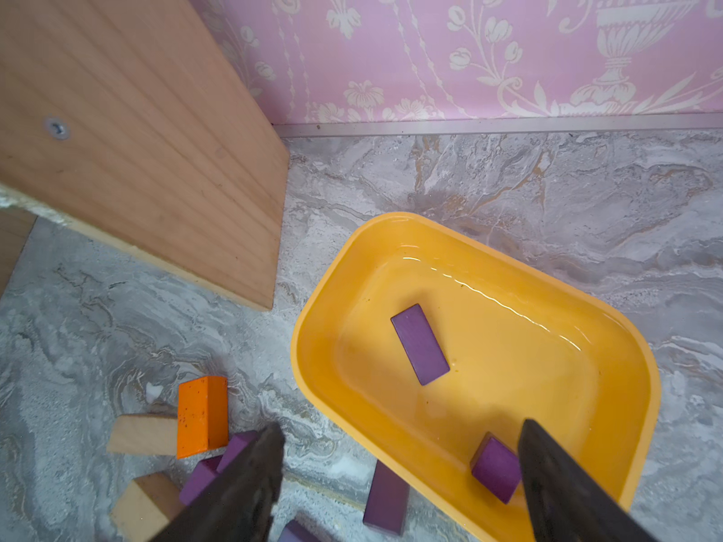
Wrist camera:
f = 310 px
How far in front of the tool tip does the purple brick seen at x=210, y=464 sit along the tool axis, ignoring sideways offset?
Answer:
~9.9 cm
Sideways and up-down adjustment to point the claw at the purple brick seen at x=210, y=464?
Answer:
left 16.1 cm, down 17.1 cm
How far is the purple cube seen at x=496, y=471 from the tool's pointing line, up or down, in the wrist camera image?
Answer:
down 13.4 cm
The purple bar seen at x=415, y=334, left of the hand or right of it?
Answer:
right
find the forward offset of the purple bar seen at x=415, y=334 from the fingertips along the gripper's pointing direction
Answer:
~15.8 cm
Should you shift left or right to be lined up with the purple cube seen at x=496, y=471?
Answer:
right
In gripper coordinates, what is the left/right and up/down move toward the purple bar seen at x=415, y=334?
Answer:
right 1.6 cm, down 8.6 cm
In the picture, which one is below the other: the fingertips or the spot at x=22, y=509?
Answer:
the spot at x=22, y=509
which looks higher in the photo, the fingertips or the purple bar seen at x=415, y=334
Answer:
the purple bar seen at x=415, y=334
